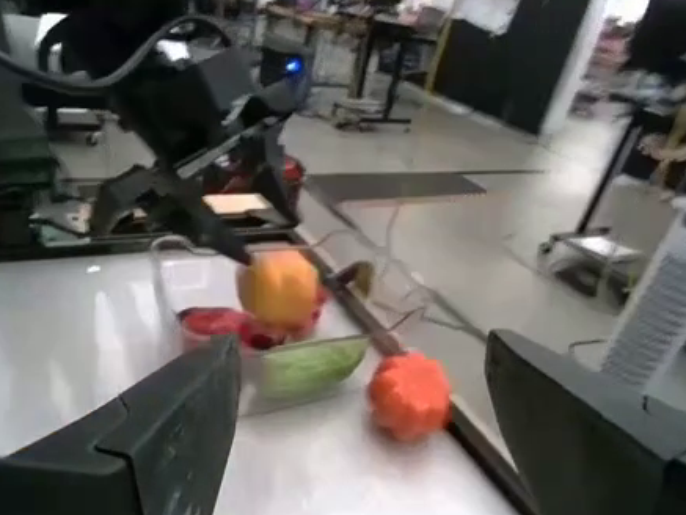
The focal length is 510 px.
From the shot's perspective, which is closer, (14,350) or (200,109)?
(200,109)

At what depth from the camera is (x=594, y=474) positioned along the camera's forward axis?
73mm

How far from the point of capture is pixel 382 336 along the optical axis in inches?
23.09

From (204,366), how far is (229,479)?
367 millimetres

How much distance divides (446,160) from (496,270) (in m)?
2.228

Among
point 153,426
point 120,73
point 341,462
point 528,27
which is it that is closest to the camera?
point 153,426

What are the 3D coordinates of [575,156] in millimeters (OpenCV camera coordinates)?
(2630, -1149, 5946)

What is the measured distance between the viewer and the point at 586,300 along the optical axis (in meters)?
3.011

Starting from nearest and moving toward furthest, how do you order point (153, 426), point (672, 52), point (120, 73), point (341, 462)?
point (153, 426), point (120, 73), point (341, 462), point (672, 52)

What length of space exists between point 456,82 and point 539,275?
3978mm

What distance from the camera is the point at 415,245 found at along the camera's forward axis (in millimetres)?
3189

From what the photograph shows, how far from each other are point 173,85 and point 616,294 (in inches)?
131.23

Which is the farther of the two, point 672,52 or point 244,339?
point 672,52

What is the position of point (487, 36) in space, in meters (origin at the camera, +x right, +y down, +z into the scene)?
(1.681, -2.583, 6.101)

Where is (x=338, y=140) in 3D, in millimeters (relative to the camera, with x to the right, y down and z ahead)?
(-54, -1133, 4980)

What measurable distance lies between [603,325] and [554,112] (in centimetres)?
397.5

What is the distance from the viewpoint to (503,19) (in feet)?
19.353

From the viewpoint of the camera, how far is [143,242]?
2.285 feet

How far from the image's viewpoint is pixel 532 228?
390.2 centimetres

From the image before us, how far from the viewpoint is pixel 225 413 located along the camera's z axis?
0.299 feet

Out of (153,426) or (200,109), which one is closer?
(153,426)

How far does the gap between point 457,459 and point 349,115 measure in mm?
5415

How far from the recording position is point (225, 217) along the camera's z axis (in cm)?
80.2
